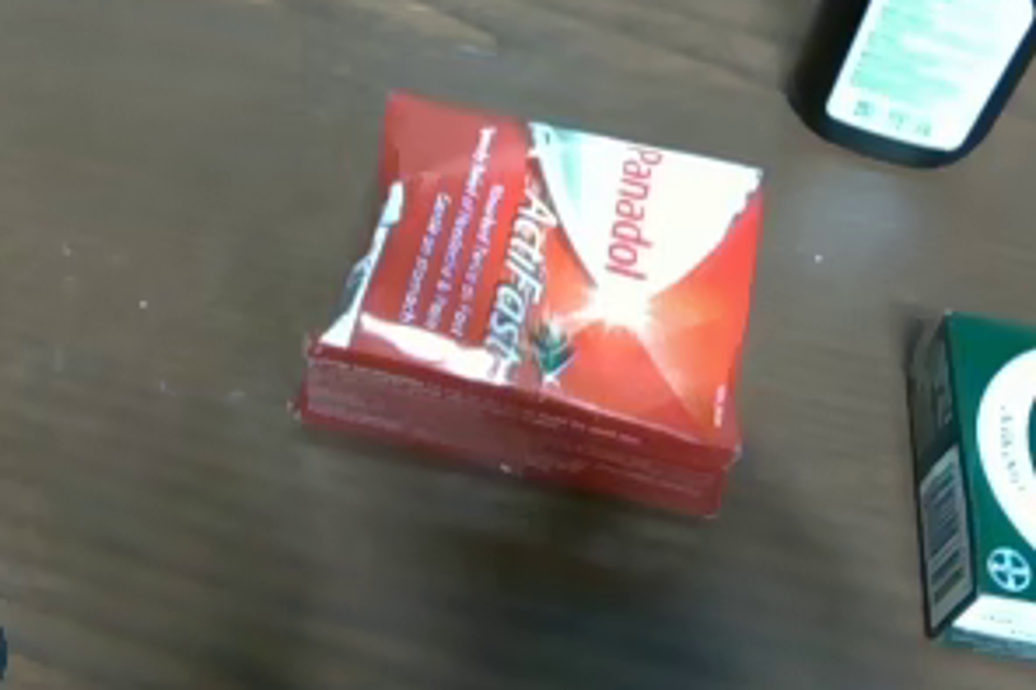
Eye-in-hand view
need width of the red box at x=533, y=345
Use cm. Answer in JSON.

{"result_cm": 7.6}

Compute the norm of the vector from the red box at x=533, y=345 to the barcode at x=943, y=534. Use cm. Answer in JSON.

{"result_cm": 8.8}

